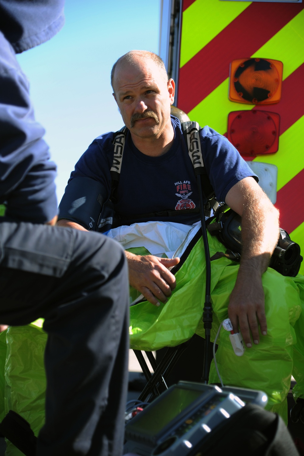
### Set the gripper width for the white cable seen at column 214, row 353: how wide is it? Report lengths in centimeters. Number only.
0.3

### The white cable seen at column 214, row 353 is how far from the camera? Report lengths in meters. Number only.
1.610

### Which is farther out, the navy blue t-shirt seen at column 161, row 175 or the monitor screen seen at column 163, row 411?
navy blue t-shirt

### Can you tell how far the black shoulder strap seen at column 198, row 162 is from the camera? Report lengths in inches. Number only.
74.8

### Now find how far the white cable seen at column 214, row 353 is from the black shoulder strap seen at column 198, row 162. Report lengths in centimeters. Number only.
57.2

